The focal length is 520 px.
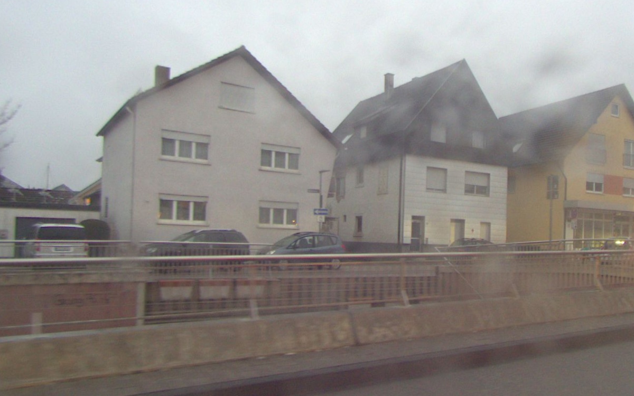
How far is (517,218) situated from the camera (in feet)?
129

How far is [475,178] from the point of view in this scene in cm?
3432

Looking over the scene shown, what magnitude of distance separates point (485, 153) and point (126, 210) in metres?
22.5

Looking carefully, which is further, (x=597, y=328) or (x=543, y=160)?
(x=543, y=160)

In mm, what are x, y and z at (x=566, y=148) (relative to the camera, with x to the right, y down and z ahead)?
(17383, -3393, 35053)

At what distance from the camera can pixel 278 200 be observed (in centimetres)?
2697

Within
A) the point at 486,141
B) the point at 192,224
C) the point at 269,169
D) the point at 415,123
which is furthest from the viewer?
the point at 486,141

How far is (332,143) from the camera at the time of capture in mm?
28551

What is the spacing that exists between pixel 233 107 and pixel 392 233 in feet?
41.3

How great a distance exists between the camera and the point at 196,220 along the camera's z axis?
81.4ft

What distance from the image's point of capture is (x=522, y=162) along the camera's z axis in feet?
128

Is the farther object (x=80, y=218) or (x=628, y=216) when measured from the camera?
(x=628, y=216)

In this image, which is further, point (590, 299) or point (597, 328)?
point (590, 299)

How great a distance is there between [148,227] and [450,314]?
1938 centimetres

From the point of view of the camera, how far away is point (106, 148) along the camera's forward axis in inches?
1208

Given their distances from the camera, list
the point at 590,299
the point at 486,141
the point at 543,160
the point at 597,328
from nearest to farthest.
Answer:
the point at 597,328
the point at 590,299
the point at 486,141
the point at 543,160

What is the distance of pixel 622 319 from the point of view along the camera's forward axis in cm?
747

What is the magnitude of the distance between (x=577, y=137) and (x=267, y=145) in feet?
77.0

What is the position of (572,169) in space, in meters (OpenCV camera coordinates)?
(18.39, -2.04, 36.04)

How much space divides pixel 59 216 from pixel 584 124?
33758mm

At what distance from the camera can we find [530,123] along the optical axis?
4224 cm

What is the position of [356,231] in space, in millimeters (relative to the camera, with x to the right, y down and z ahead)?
(2853, 2254, 36454)

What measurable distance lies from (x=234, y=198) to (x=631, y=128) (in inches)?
1252
